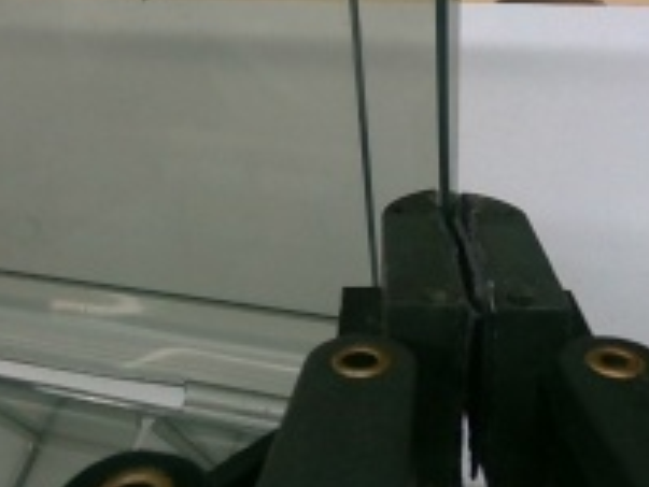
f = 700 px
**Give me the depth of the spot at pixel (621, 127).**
18.7 centimetres

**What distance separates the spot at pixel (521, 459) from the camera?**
7.9 centimetres

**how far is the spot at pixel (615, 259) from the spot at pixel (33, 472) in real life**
14.7 centimetres

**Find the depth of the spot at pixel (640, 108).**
18.9 centimetres

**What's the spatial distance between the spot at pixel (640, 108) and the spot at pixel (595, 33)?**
3.2 centimetres

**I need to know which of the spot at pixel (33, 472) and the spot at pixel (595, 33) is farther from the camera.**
the spot at pixel (595, 33)

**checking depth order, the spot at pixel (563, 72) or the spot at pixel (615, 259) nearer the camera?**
the spot at pixel (615, 259)

